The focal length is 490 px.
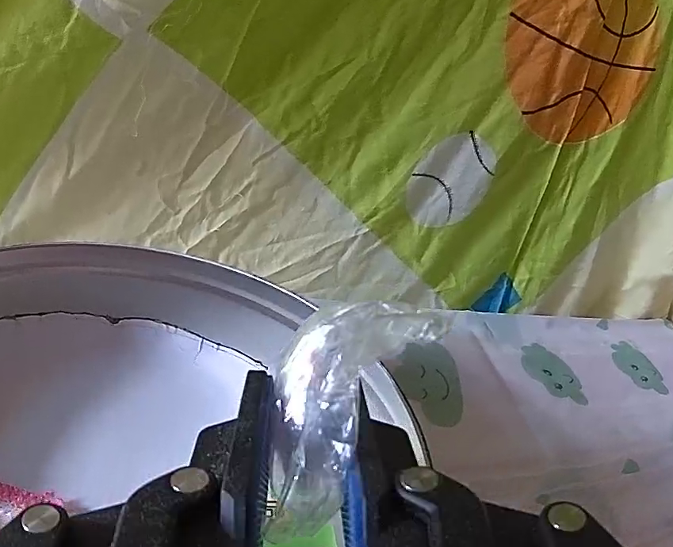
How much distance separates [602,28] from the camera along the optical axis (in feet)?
0.907

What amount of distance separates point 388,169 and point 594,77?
0.169 metres

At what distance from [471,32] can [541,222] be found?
151 mm

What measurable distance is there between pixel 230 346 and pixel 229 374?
0.052ft

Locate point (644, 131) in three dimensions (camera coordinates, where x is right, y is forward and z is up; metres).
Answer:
(0.245, 0.316, 0.108)

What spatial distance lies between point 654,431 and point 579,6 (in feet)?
0.948

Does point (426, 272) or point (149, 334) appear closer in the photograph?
point (149, 334)

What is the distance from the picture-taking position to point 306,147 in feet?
1.009

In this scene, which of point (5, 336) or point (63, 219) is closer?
point (5, 336)

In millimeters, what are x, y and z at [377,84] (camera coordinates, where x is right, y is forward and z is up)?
(27, 292, 119)

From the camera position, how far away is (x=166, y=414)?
220mm

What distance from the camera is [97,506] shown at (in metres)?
0.165

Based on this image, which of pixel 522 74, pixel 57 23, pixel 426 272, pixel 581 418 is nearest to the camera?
pixel 57 23

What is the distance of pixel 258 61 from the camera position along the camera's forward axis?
274mm

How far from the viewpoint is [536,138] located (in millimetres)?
314

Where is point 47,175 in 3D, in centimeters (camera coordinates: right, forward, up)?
(-19.5, 28.3, 6.6)

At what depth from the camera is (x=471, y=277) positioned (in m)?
0.365

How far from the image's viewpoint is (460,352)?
318 mm

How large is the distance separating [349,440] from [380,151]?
24.6cm

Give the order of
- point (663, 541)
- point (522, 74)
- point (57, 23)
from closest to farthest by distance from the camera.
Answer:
point (663, 541) < point (57, 23) < point (522, 74)

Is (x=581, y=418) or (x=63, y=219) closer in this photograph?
(x=581, y=418)

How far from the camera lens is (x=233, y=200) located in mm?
320

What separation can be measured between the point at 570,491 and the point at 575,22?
0.293m
